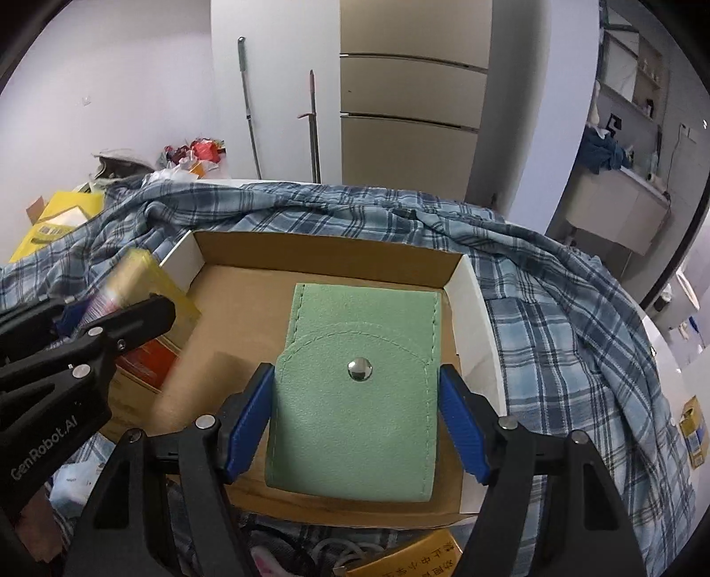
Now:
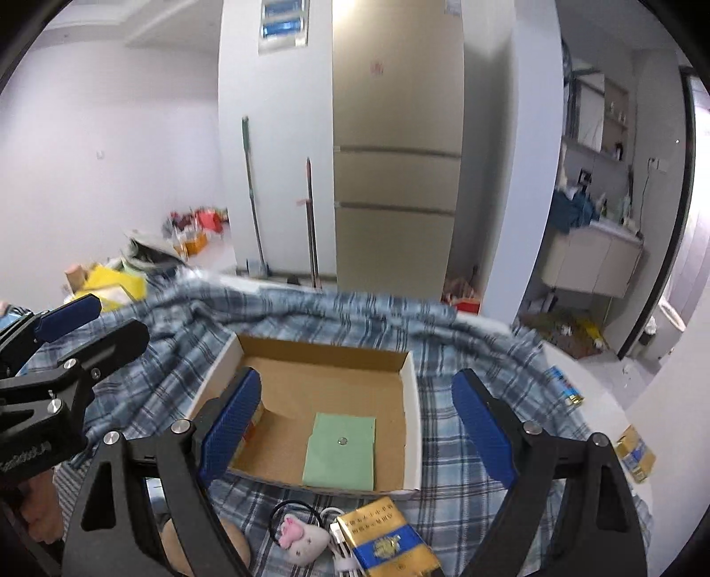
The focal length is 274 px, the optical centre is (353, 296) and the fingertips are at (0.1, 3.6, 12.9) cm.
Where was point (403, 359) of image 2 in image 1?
[453, 264]
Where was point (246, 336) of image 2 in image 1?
[207, 232]
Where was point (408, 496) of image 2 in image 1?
[472, 524]
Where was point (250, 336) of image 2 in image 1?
[213, 232]
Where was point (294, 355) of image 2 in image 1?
[281, 261]
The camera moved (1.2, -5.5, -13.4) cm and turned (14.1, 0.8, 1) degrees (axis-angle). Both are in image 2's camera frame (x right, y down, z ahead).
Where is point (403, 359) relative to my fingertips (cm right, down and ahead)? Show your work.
Match in image 1: (453, 264)
Lens distortion: small
Corrected for the turn = (453, 264) rotated by (-14.1, -0.8, -1) degrees = (449, 330)
Parallax in x = 449 − 403 = 46 px
Pixels from centre = 449 − 353 = 96 px
Depth = (focal length × move right − pixels from centre × move ahead) / parallax = (274 × 1.2 − 96 × (-13.4)) / 46 = (328.8 − (-1286.4)) / 46 = 1615.2 / 46 = 35.1 cm
Right of the camera ≈ 6.6 cm
Down from the camera ≈ 8.3 cm
From the fingertips = (right, down, depth) − fingertips = (6.6, 8.3, 35.1) − (0.1, 3.6, 12.9) = (6.5, 4.7, 22.2) cm
If I closed now, would that point be between the fingertips? no
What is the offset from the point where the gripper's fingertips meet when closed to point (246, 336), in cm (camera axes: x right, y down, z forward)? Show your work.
Match in image 1: (207, 232)
Lens distortion: too large to triangulate
Depth ≈ 34.9 cm
Right of the camera ≈ -14.6 cm
Down from the camera ≈ 5.5 cm
From the fingertips = (right, down, depth) − fingertips = (-14.6, 5.5, 34.9) − (0.1, 3.6, 12.9) = (-14.7, 1.9, 22.0) cm
If I closed now, would that point be between the fingertips? no
